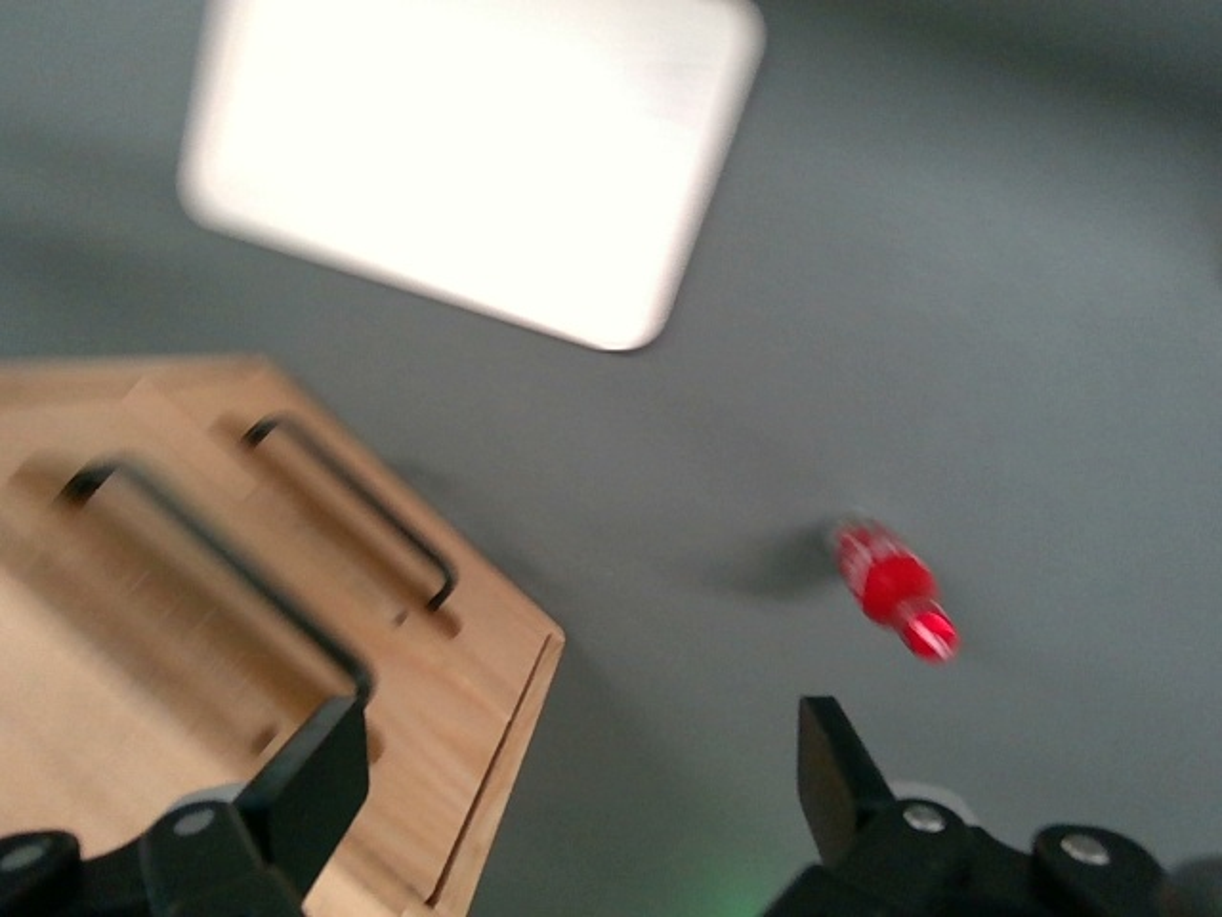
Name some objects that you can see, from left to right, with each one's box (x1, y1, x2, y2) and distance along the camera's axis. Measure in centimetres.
- wooden box: [0, 357, 563, 917]; 29.6 cm
- white rectangular tray: [179, 0, 762, 350]; 56.3 cm
- red bottle: [832, 518, 959, 663]; 49.2 cm

